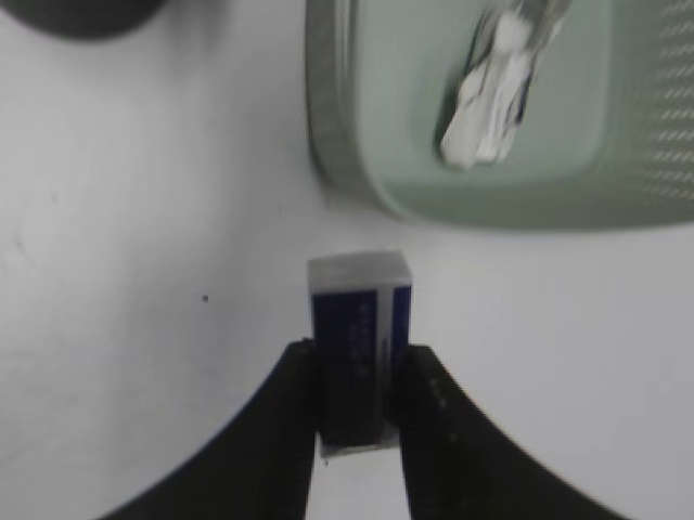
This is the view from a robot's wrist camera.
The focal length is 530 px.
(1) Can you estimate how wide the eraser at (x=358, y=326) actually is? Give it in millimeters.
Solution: 17 millimetres.
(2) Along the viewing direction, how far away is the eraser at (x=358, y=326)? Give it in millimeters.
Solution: 105 millimetres.
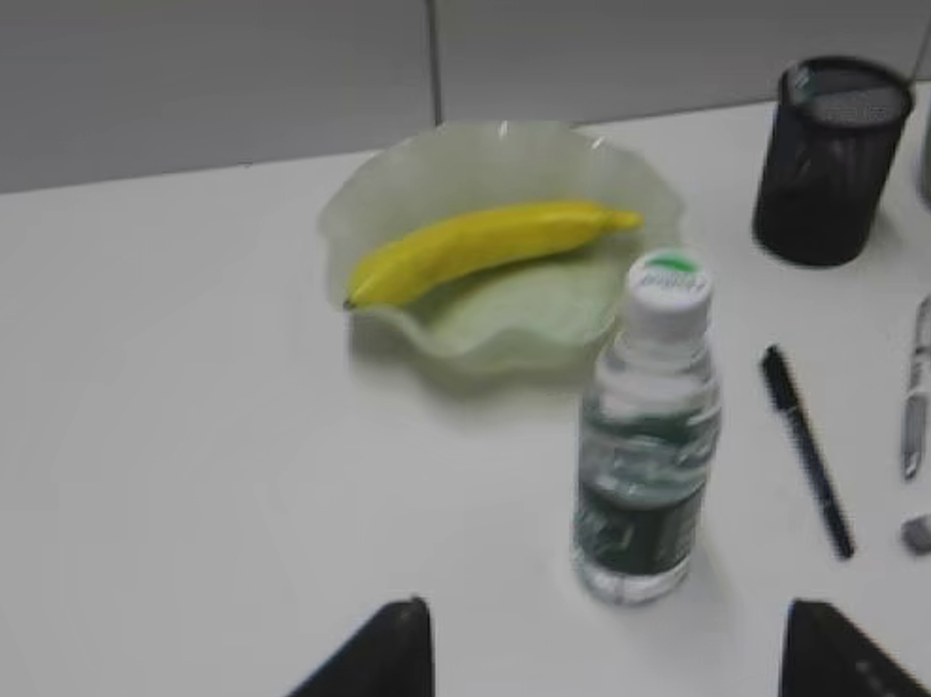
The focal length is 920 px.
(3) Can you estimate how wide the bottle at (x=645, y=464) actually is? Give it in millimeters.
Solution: 56 millimetres.
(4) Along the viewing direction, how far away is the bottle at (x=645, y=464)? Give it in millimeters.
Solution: 360 millimetres.
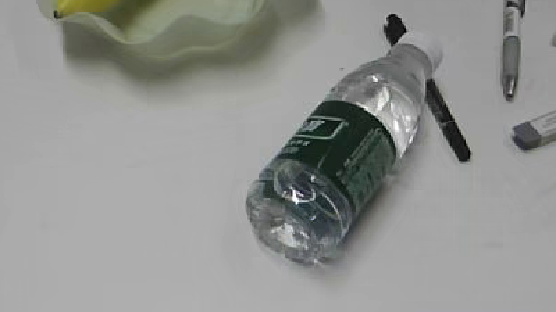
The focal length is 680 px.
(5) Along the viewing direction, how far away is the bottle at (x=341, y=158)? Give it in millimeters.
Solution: 362 millimetres.
